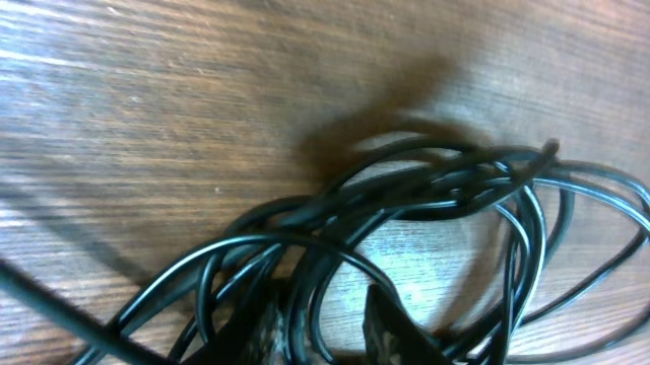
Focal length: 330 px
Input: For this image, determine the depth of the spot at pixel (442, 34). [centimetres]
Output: 9.5 cm
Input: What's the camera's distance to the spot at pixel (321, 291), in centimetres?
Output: 9.9 cm
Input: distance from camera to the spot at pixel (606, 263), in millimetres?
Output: 177 mm
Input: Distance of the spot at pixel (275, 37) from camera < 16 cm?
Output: yes
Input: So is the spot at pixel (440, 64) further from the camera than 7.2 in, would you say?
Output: no
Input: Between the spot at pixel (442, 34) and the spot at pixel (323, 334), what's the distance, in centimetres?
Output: 10.1 cm
